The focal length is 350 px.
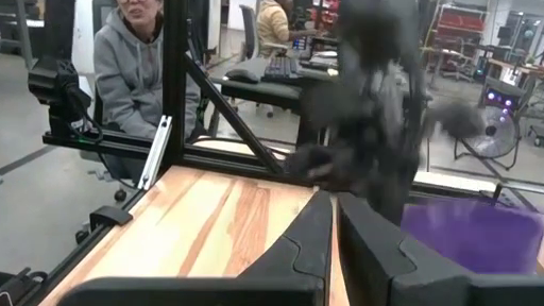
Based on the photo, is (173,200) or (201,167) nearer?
(173,200)

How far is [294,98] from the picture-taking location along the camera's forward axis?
113.9 centimetres

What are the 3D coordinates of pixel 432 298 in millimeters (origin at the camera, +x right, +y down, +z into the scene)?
(21, 19, 44)

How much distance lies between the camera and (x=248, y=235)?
1.785 feet

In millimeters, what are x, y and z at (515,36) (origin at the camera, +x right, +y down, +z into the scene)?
(2765, -1318, 3640)

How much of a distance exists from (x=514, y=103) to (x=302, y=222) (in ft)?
13.87

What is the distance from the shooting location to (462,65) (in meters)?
3.92

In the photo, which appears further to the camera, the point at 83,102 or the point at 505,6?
the point at 505,6

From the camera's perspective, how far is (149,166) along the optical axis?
2.110 ft

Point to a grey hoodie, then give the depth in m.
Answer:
(135,63), 1.325 m

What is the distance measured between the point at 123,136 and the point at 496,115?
3.68 meters

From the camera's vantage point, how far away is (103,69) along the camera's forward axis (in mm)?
1321

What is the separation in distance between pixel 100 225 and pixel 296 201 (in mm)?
323

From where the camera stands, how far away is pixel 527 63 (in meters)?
3.66

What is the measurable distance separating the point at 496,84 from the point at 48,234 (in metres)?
4.21

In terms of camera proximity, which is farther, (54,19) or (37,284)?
(54,19)

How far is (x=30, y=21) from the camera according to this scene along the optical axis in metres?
3.26

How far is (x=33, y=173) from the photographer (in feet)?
6.75
